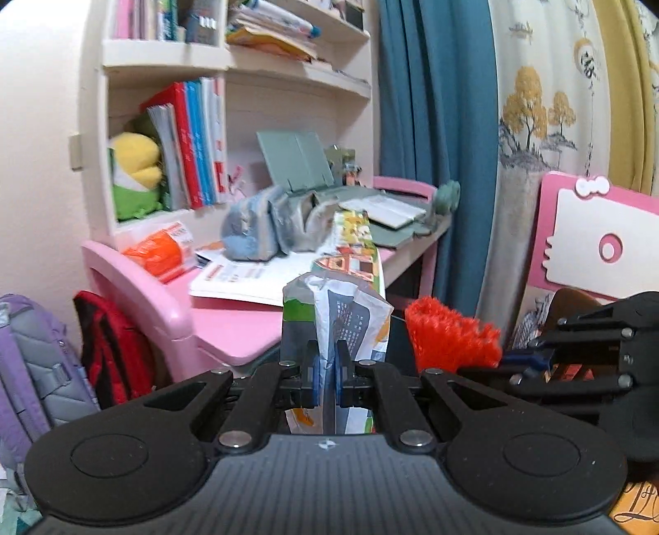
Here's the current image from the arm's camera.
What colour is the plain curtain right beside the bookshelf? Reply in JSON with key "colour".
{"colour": "blue"}
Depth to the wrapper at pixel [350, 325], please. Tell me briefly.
The wrapper at pixel [350, 325] lies at roughly 5.5 inches from the camera.
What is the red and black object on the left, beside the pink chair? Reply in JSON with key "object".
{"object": "backpack"}
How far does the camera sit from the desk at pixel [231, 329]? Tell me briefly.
The range from the camera to the desk at pixel [231, 329] is 13.6 inches.
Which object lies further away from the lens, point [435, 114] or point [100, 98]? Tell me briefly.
Of point [435, 114] and point [100, 98], the one with the larger depth is point [435, 114].
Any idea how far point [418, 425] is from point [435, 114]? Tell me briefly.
The vector from point [418, 425] to point [435, 114] has a length of 47.8 inches.
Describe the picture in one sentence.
A black robotic gripper holds a crumpled wrapper in front of a cluttered study desk with a pink chair, bookshelves, backpacks and curtains around it.
